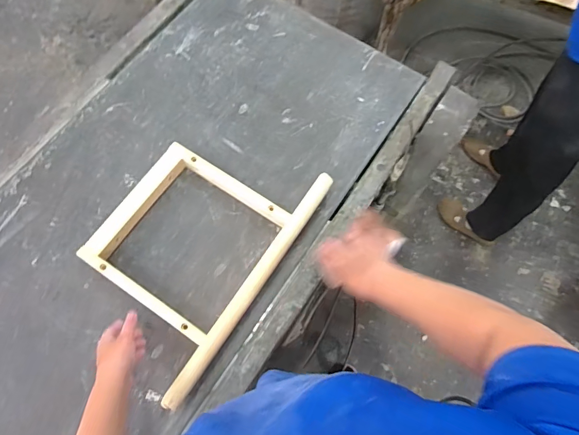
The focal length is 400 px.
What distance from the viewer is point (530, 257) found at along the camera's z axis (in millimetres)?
1547

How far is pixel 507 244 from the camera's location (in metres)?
1.560

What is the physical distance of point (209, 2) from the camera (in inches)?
39.84

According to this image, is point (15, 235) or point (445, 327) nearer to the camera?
point (445, 327)

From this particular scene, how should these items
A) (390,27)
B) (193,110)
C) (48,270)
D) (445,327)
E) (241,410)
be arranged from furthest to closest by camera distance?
(390,27) → (193,110) → (48,270) → (445,327) → (241,410)

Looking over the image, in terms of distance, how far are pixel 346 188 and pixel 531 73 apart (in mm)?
1351

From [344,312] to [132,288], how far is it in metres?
0.813

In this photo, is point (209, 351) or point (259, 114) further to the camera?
point (259, 114)

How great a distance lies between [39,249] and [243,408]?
0.631 m

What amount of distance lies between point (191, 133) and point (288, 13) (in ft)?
1.346

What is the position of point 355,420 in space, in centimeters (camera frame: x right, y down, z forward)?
(4.1, 12.6, 25.0)

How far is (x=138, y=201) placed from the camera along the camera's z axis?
804 millimetres

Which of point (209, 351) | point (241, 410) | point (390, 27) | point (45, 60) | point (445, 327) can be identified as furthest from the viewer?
point (45, 60)

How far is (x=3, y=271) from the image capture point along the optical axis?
79.5 centimetres

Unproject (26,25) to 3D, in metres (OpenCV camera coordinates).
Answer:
(-1.252, -0.914, 1.914)

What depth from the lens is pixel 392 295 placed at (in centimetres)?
57.2

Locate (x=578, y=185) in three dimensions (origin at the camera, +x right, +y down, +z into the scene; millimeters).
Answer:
(1164, -127, 1618)

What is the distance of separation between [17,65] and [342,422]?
2.215 metres

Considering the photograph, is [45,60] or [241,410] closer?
[241,410]

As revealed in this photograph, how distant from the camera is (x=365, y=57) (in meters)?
0.970

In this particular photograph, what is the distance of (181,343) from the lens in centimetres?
75.4

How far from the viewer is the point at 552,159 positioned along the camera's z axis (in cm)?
103.5

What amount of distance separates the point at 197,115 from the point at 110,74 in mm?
241
